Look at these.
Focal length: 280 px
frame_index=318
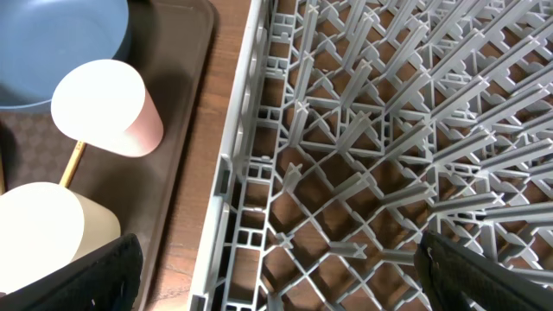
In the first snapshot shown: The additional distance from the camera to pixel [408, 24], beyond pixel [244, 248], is 3in.
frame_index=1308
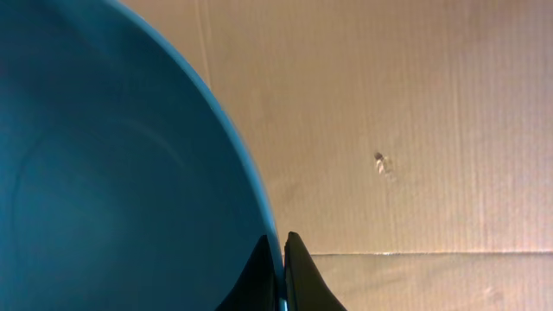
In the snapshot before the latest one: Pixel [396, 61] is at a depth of 13in.
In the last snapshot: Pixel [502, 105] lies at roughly 11in from the camera.
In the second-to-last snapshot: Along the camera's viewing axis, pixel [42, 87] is 13in out.
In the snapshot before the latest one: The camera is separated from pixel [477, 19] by 15in.
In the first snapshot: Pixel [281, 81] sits 13in from the camera.
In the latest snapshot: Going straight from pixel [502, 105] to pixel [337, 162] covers 7in.
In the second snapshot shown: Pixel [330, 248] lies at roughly 14in from the camera.
